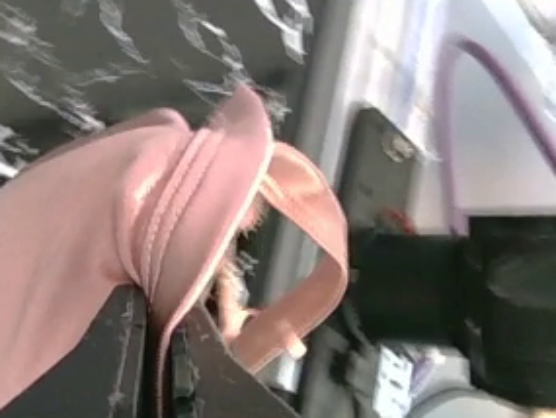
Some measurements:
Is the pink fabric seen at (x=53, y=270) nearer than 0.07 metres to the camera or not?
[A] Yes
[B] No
[B]
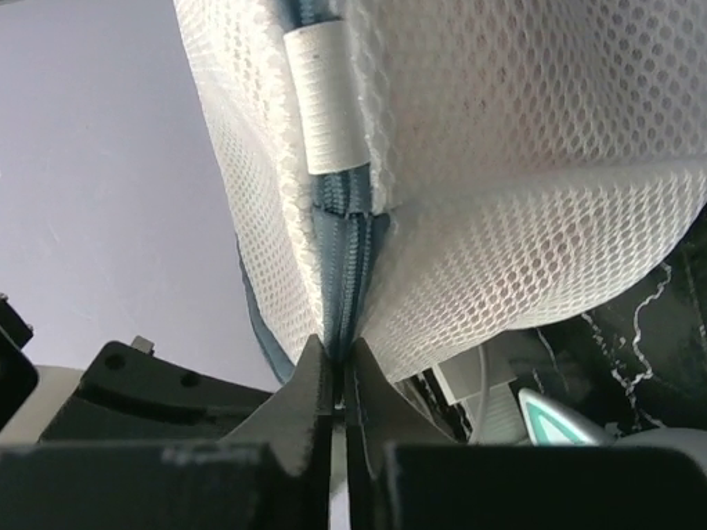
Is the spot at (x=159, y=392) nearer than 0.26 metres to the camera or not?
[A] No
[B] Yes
[B]
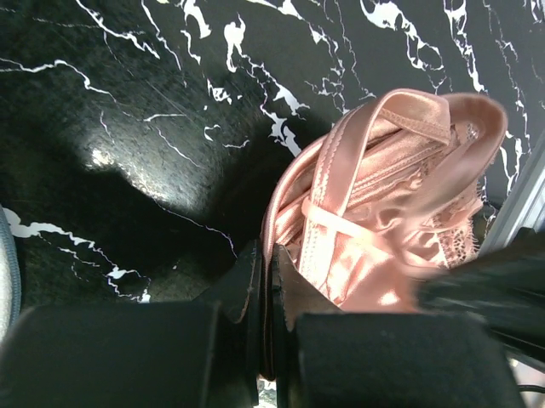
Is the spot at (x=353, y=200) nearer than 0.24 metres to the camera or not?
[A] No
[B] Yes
[B]
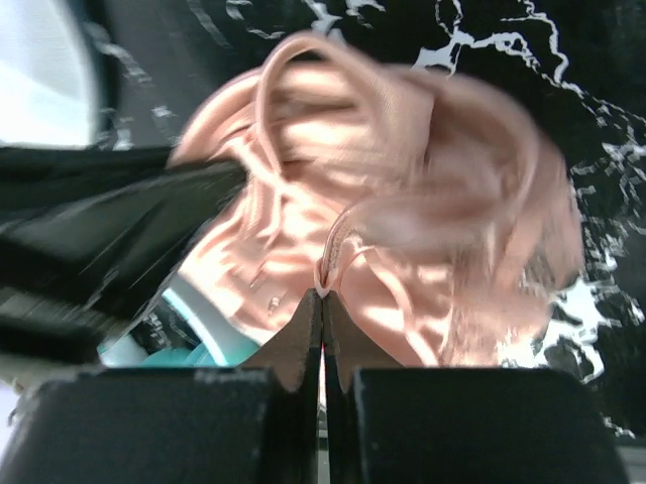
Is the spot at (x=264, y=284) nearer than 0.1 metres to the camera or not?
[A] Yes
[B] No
[B]
